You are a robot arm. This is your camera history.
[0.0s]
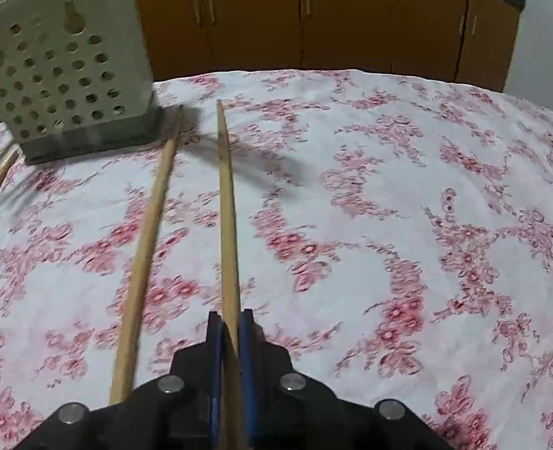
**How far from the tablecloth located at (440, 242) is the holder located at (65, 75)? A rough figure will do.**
Approximately 26 cm.

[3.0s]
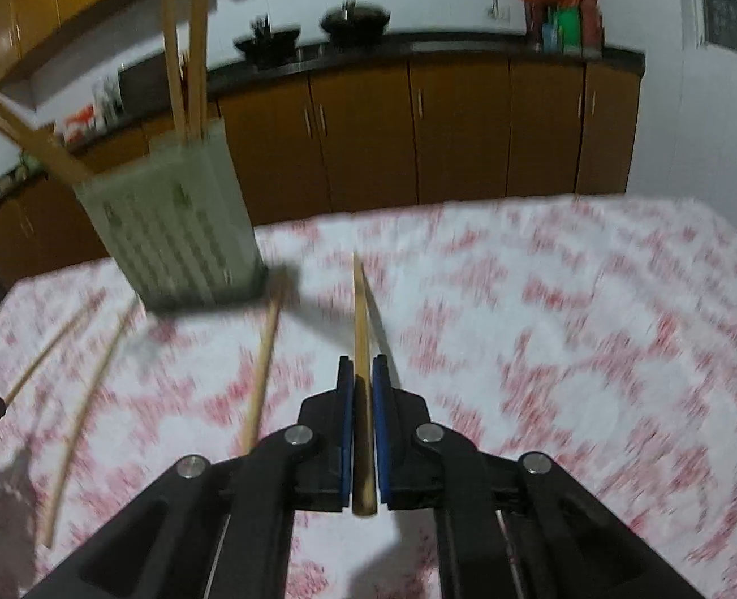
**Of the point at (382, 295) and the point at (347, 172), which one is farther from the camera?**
The farther one is the point at (347, 172).

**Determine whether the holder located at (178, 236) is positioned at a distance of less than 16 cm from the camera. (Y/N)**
N

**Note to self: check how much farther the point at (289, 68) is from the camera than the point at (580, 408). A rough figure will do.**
Around 88 cm deeper.

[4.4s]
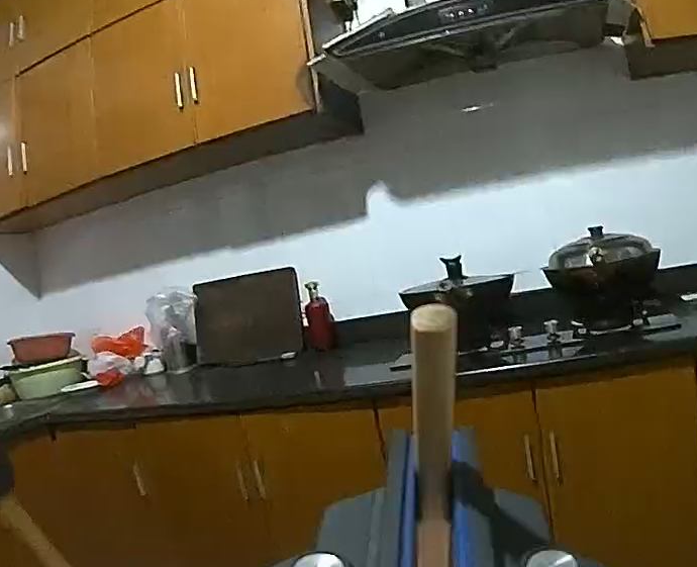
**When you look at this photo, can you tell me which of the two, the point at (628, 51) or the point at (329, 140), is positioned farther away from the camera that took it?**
The point at (329, 140) is the farther one.

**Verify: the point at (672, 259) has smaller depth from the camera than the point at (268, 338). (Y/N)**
Y

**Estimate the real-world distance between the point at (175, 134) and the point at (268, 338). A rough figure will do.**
Best guess: 74 cm.

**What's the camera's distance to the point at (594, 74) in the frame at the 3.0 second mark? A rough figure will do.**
That's 103 cm.

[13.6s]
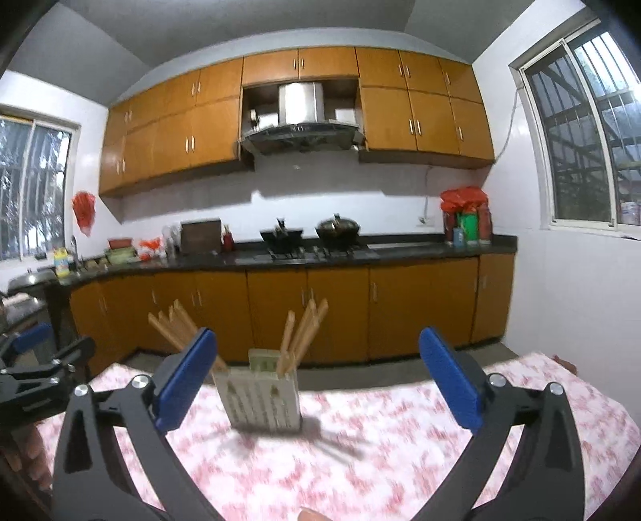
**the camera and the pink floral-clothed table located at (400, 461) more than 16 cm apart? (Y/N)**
Y

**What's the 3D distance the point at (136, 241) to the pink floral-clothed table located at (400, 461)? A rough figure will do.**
About 275 cm.

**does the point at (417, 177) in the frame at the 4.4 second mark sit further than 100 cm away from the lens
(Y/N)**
Y

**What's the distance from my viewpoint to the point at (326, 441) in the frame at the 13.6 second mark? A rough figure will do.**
The depth is 33 cm.

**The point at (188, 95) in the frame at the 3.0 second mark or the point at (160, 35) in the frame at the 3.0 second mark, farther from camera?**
The farther one is the point at (160, 35) in the frame at the 3.0 second mark.

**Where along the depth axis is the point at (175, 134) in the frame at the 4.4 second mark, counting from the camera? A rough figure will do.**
Maybe 184 cm.

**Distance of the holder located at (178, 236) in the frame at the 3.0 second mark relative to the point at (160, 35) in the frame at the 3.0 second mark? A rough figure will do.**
The distance is about 199 cm.

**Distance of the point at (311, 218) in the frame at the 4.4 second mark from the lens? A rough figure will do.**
Depth: 210 cm.

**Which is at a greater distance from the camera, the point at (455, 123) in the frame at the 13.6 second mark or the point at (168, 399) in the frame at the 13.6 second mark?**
The point at (455, 123) in the frame at the 13.6 second mark is more distant.

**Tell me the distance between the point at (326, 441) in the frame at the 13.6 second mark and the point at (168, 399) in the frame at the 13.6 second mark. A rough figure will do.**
~37 cm

